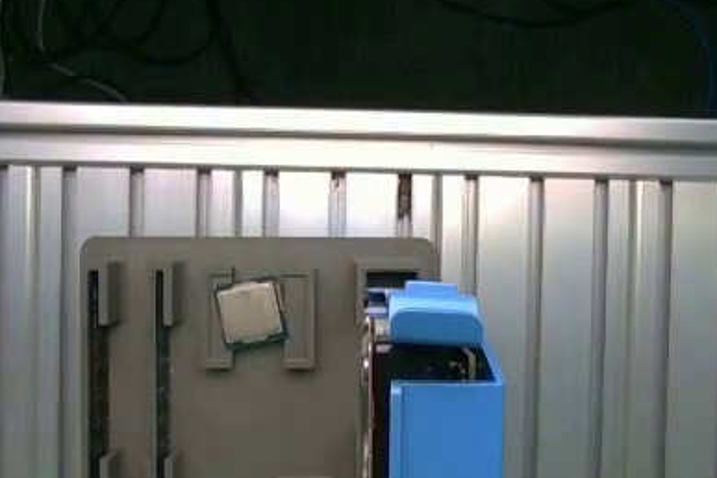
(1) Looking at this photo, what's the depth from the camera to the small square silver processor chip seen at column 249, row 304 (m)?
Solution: 0.417 m
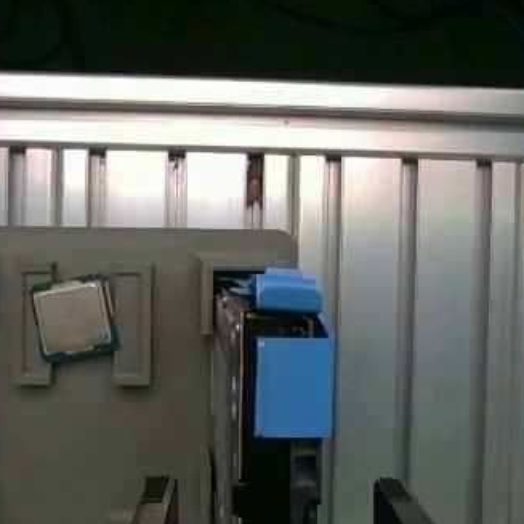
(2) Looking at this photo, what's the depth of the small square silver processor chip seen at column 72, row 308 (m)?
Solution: 0.299 m
